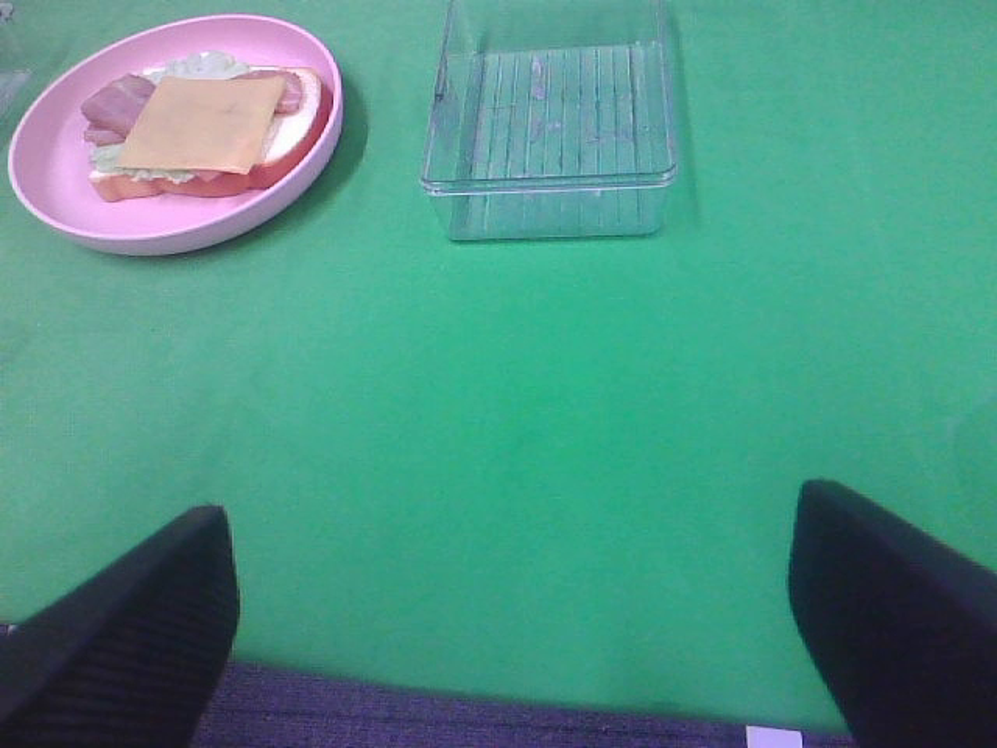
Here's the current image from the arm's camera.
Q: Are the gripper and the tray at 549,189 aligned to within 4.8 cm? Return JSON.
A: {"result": true}
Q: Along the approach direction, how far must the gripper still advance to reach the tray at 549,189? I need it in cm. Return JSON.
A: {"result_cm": 30.3}
